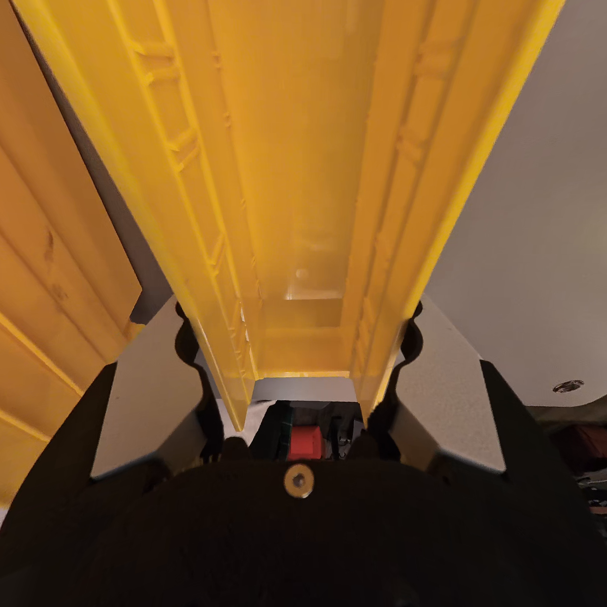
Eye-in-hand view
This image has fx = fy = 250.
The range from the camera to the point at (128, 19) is 6.1 cm.
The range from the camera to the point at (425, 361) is 8.2 cm.
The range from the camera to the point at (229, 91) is 12.5 cm.
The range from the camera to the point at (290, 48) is 11.7 cm.
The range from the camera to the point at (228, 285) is 13.2 cm.
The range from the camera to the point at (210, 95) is 10.2 cm.
